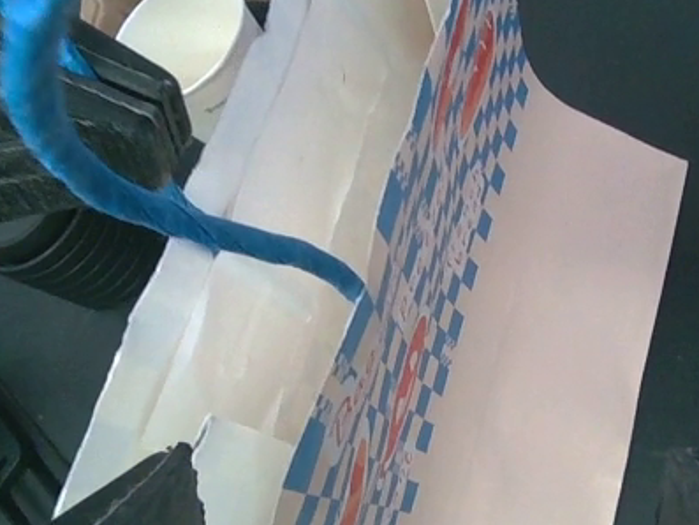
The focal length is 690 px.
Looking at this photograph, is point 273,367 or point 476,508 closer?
point 273,367

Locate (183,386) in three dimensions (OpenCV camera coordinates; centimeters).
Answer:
(-3.1, 2.4, 13.5)

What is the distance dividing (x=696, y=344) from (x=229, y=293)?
261 mm

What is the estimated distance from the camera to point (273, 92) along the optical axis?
0.166 meters

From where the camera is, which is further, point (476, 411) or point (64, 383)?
point (64, 383)

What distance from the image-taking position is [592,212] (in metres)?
0.359

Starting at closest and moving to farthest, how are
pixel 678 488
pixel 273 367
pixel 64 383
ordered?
pixel 678 488, pixel 273 367, pixel 64 383

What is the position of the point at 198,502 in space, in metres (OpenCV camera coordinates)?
(-0.021, 0.033, 0.098)

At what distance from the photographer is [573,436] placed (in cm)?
32.6

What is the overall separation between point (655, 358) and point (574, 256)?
0.214 feet

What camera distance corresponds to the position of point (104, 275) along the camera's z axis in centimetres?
45.8

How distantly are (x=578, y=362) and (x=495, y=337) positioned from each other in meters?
0.043

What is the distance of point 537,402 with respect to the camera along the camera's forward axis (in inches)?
13.18

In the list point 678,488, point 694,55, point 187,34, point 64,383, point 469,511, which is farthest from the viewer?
point 64,383

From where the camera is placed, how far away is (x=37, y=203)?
0.123 meters

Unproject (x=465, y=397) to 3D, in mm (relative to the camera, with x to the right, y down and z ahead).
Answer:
(55, 63, 321)

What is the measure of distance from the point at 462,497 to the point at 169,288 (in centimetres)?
22.7

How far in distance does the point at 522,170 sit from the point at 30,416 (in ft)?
1.193

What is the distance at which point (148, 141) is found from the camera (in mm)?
106

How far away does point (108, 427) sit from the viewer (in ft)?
0.406

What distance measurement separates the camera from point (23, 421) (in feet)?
1.578

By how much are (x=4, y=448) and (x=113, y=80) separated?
43.6 cm
